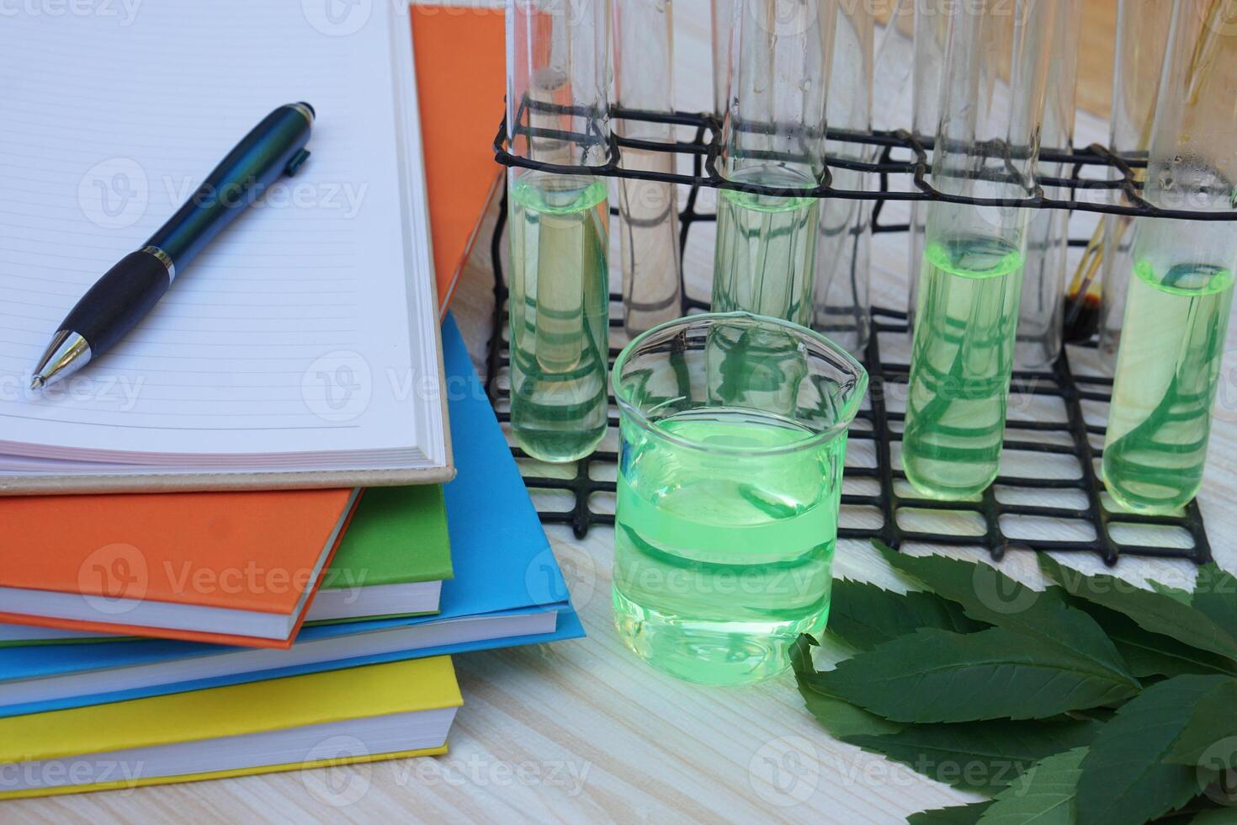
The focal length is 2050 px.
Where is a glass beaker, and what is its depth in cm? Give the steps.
Location: (729, 492)
Edge pixels: (707, 680), (747, 316)
Size in the image = √((747 − 707)² + (680 − 316)²) = 366 px
Real size ≈ 8.6 cm
Distance from the camera = focal length × real size ÷ size in the image = 2050 × 8.6 ÷ 366 = 48.2 cm
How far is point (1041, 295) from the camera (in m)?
0.59
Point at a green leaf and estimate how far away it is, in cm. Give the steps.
Location: (973, 679)
Edge pixels: (816, 677), (1136, 684)
Size in the image = √((1136 − 816)² + (684 − 677)²) = 320 px
Real size ≈ 7.1 cm
Distance from the camera = focal length × real size ÷ size in the image = 2050 × 7.1 ÷ 320 = 45.5 cm
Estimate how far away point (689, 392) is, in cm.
50.5
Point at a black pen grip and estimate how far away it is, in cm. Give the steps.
Location: (119, 300)
Edge pixels: (82, 337), (161, 261)
Size in the image = √((161 − 82)² + (337 − 261)²) = 110 px
Real size ≈ 2.6 cm
Distance from the camera = focal length × real size ÷ size in the image = 2050 × 2.6 ÷ 110 = 48.5 cm
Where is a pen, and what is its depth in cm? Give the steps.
Location: (176, 244)
Edge pixels: (32, 387), (312, 108)
Size in the image = √((312 − 32)² + (387 − 108)²) = 395 px
Real size ≈ 9.9 cm
Distance from the camera = focal length × real size ÷ size in the image = 2050 × 9.9 ÷ 395 = 51.4 cm
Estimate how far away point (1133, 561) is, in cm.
52.2
